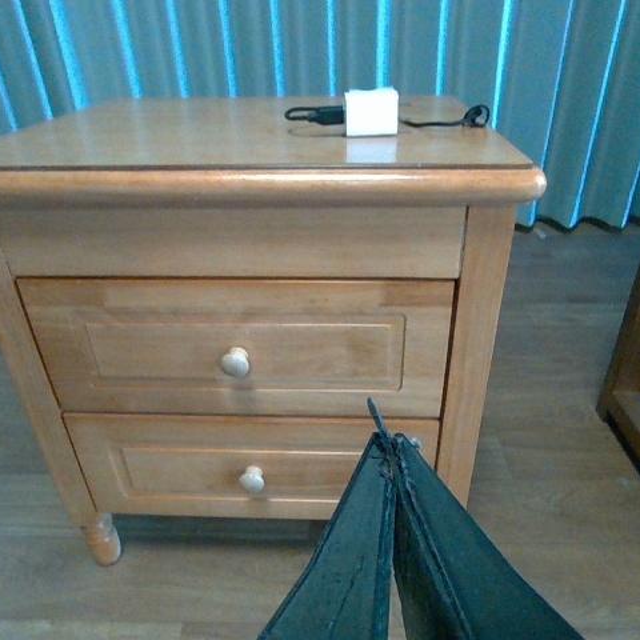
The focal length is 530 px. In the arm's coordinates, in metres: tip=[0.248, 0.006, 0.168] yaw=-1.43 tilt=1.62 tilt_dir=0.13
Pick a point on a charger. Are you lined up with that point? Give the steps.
Charger: at (371, 110)
Going straight down, the gripper lands: below the image
Error right in the image ≈ 0.028 m
Error up in the image ≈ 0.427 m
Image right, in the arm's axes = (cos(yaw), sin(yaw)) = (cos(-1.43), sin(-1.43)) = (0.140, -0.990)
Image up, in the arm's axes = (-sin(yaw), cos(yaw)) = (0.990, 0.140)
Move = error right · image right + error up · image up = 0.028 · (0.140, -0.990) + 0.427 · (0.990, 0.140) = (0.427, 0.032) m
Goal = tip + move = (0.248, 0.006) + (0.427, 0.032) = (0.675, 0.038) m
Distance to move = √(0.427² + 0.032²) = 0.428 m
Lined up (within 0.02 m)? 0.428 ≥ 0.02, so no
